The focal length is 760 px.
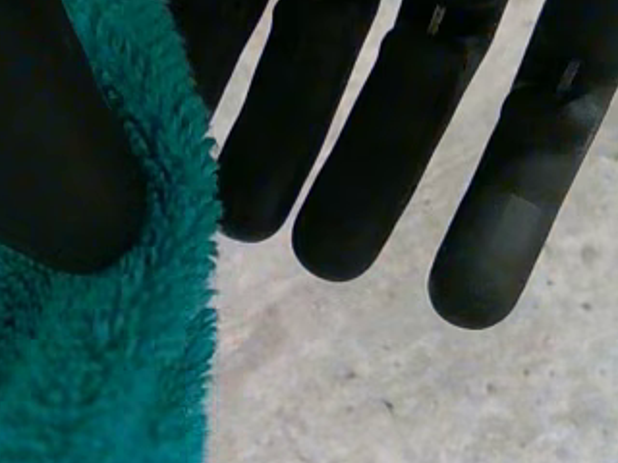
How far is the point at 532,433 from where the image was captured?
553 millimetres

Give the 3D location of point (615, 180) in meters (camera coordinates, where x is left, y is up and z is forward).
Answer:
(-0.227, 0.037, 0.593)

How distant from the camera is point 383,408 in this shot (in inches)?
23.38

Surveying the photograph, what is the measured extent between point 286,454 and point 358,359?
9.7cm

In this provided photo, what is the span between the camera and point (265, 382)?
63.3 centimetres

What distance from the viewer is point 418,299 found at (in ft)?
2.01

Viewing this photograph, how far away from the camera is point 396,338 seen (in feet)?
2.00

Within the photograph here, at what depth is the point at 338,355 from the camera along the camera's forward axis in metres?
0.62

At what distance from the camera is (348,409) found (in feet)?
1.98

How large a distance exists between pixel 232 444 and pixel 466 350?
20.7 centimetres

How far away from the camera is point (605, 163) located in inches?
23.66

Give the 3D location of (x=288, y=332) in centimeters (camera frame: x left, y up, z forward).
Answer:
(1.8, -8.6, 64.1)

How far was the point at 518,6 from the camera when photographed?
663 millimetres

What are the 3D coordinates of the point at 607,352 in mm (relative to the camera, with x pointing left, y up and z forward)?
(-211, -87, 555)

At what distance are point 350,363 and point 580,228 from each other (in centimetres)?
20.2

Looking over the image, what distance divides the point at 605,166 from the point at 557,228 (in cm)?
5.8
